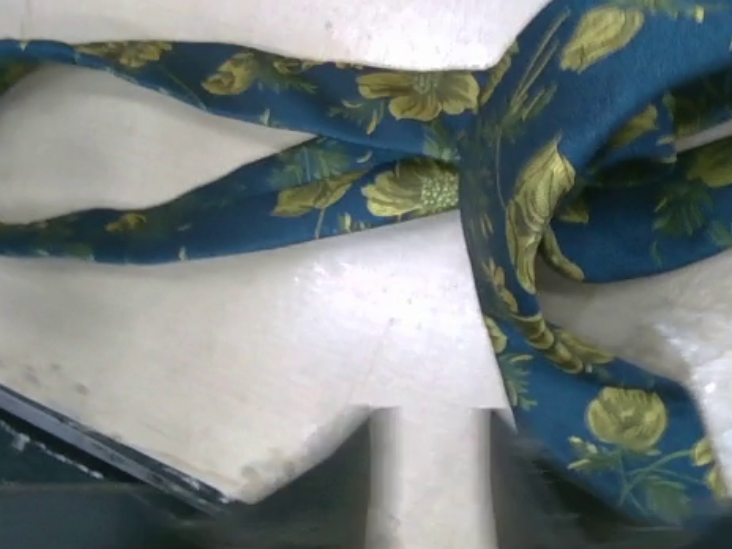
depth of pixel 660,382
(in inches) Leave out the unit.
8
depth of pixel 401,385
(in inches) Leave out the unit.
10
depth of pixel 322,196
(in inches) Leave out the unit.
9
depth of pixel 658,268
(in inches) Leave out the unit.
8
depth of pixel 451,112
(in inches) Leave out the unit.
8
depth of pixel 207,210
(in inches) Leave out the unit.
11
